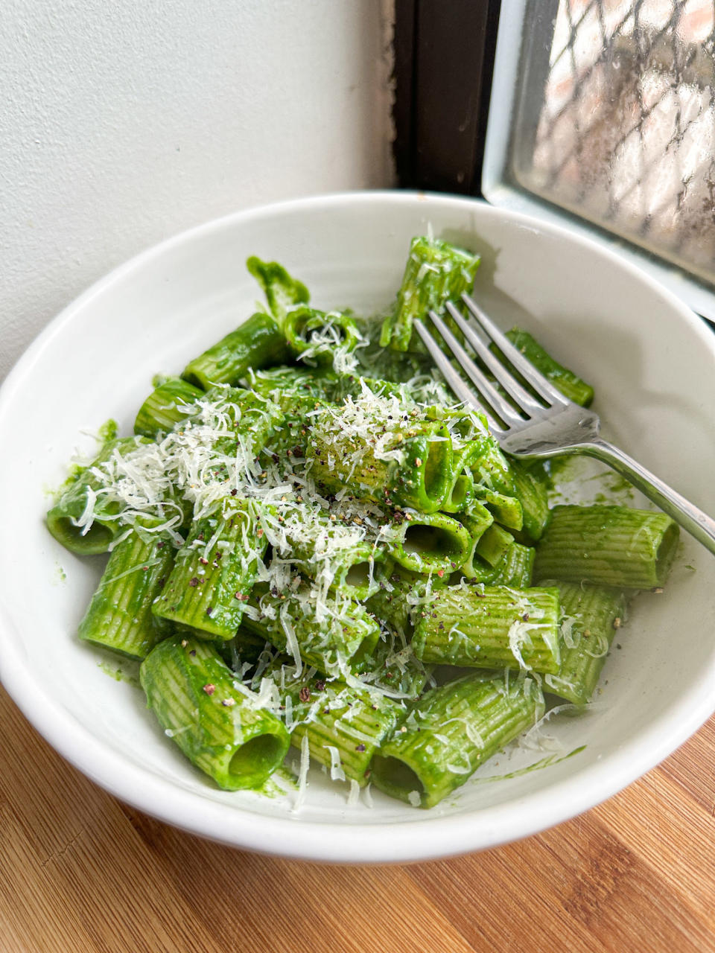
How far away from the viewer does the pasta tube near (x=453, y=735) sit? 9.0 in
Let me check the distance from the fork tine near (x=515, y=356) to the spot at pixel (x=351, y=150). 4.3 in
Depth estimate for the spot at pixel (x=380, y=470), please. 9.9 in
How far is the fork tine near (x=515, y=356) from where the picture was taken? 11.6 in
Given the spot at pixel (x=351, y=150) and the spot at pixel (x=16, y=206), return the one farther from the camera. the spot at pixel (x=351, y=150)
